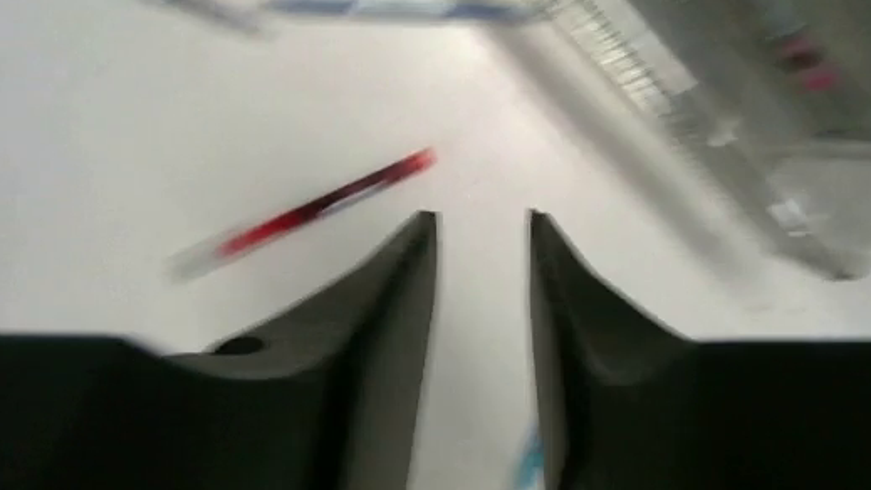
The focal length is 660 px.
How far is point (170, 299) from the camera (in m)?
0.335
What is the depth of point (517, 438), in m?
0.347
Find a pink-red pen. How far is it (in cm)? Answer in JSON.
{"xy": [205, 257], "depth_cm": 33.5}
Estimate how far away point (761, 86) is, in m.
0.351
